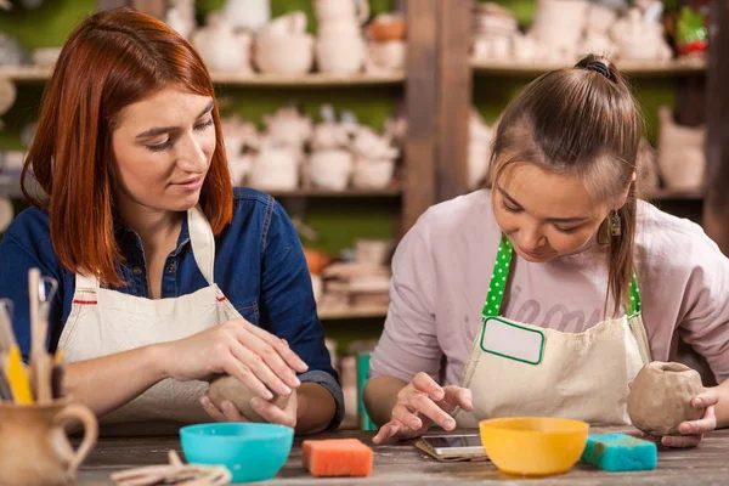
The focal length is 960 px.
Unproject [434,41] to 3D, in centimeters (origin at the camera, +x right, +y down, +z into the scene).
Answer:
(26, -75, 358)

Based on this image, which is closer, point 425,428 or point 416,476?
point 416,476

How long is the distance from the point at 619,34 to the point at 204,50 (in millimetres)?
1600

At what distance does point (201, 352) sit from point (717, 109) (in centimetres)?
291

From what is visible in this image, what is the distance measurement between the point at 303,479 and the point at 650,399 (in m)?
0.54

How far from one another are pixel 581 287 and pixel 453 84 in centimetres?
192

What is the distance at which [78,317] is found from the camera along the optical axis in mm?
1674

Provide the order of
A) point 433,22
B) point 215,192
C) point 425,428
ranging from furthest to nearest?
point 433,22 > point 215,192 > point 425,428

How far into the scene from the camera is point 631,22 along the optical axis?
12.3 feet

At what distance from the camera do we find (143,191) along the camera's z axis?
1.67 m

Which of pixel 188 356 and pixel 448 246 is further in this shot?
pixel 448 246

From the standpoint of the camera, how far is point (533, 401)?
1732 millimetres

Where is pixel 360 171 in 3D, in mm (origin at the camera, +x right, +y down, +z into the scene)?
(-16, -271, 3656)

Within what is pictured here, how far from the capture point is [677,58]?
3.82m

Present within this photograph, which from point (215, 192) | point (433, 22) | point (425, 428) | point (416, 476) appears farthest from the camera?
point (433, 22)

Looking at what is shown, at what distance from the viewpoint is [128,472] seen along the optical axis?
3.71 feet

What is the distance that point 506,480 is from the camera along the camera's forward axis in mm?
1179

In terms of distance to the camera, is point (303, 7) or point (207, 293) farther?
point (303, 7)

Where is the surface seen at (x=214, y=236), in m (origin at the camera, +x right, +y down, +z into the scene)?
(-0.28, -0.01, 1.80)

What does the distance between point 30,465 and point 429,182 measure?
2701 mm

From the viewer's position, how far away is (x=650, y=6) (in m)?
3.76

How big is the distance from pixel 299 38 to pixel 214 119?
188 cm

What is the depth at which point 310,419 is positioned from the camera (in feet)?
5.20
